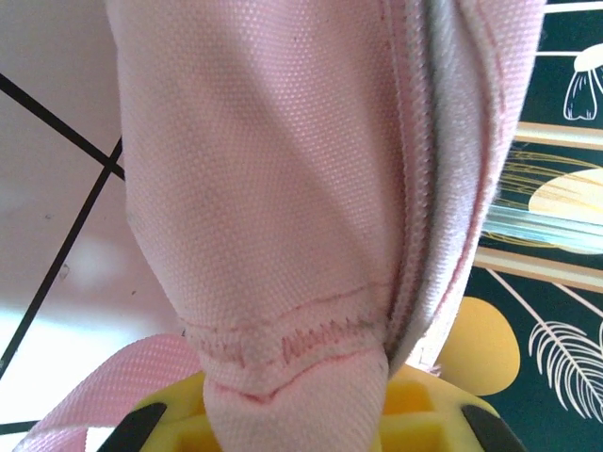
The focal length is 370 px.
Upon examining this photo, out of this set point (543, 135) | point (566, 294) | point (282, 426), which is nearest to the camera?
point (282, 426)

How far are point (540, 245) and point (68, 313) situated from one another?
0.806 metres

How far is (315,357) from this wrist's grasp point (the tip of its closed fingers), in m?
0.036

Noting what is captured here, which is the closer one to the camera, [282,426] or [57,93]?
[282,426]

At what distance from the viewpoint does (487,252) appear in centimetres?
74.3

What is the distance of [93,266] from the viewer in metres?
0.148

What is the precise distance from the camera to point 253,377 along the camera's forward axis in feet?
0.185

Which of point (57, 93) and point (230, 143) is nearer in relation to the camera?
point (230, 143)

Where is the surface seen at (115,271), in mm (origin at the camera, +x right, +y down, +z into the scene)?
(-79, 19, 159)

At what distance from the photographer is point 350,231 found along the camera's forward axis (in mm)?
66

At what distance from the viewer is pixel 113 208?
0.151 metres

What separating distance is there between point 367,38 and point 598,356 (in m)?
0.803

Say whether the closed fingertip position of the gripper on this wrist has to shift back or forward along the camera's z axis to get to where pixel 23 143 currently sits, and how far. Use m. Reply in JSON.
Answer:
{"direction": "forward", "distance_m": 0.021}

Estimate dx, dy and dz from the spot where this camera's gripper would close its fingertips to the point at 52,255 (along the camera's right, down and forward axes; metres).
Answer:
(-0.089, -0.024, 0.037)

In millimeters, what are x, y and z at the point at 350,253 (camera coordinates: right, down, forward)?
(9, 5, 66)

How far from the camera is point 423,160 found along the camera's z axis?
62 millimetres

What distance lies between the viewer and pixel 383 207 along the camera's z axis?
0.220 ft

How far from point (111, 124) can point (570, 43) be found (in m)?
0.467

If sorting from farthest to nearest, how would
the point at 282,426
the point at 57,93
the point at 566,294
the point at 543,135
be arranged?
the point at 566,294 → the point at 543,135 → the point at 57,93 → the point at 282,426

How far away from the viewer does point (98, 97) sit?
135 mm

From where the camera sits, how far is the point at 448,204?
6.3 cm

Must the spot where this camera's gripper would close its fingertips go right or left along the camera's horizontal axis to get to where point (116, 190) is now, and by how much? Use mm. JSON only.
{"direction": "left", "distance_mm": 76}

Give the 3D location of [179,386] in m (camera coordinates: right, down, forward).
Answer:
(-0.023, 0.030, 0.070)

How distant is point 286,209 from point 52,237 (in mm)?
109

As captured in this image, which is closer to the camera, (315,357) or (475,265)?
(315,357)

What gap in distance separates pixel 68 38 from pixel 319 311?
12.5 centimetres

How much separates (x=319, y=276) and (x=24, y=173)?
0.356ft
